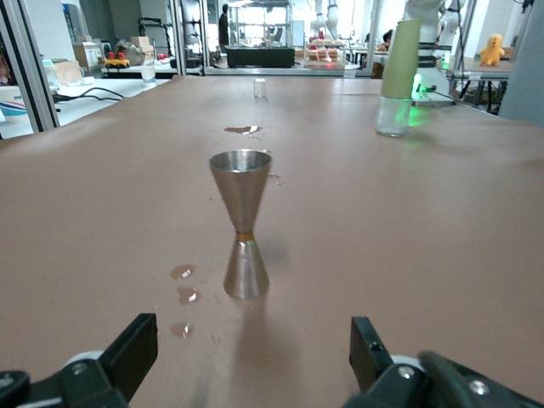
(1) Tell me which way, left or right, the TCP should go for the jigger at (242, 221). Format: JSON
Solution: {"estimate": "left"}
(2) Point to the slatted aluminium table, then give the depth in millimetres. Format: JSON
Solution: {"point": null, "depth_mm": null}
